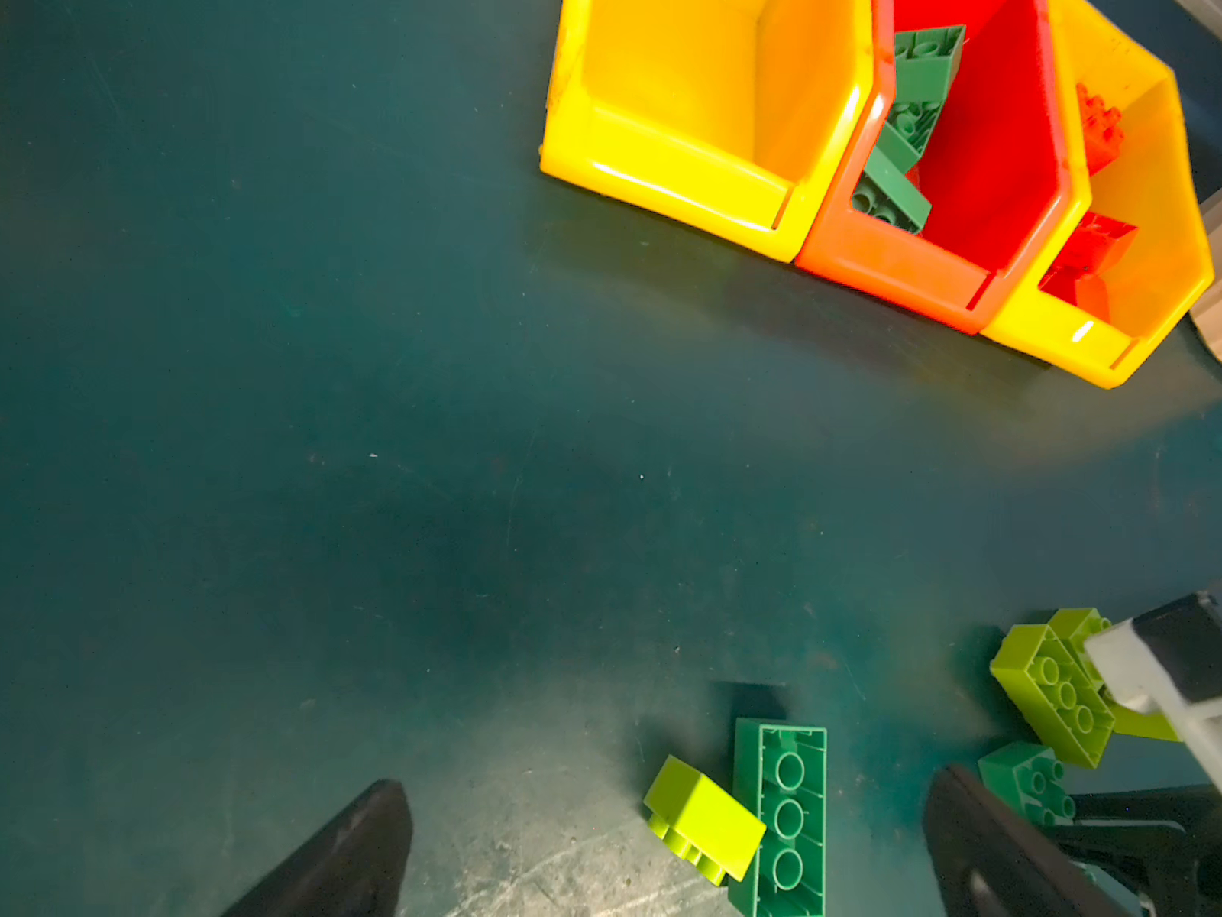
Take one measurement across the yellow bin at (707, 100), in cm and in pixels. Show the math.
True size ≈ 12.2 cm
Edges: (549, 91), (852, 134)
Size in pixels = √((852 - 549)² + (134 - 91)²) = 306 px
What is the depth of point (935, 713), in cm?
25.5
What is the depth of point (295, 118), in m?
0.20
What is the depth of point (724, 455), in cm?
23.7
